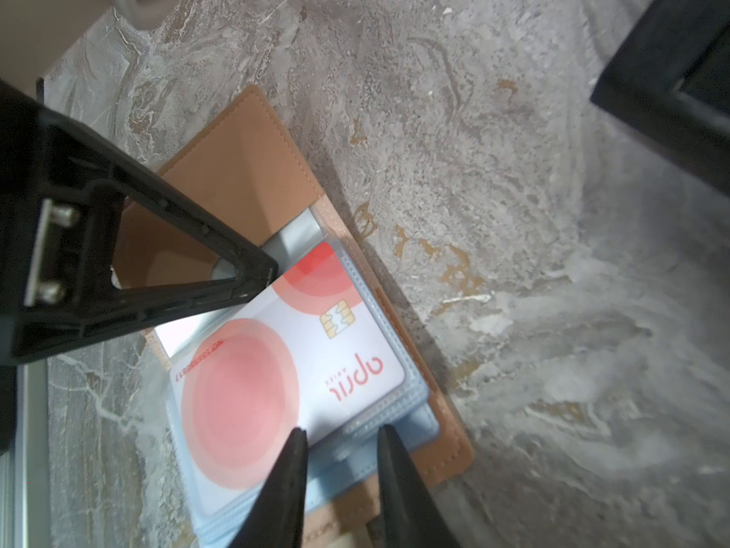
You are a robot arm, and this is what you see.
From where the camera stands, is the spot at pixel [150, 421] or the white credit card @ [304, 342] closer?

white credit card @ [304, 342]

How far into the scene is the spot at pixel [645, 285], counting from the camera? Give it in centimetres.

9.3

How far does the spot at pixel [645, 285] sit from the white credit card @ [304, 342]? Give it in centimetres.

10.3

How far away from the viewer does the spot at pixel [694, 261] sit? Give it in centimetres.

9.1

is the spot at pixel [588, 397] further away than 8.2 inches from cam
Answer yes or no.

No

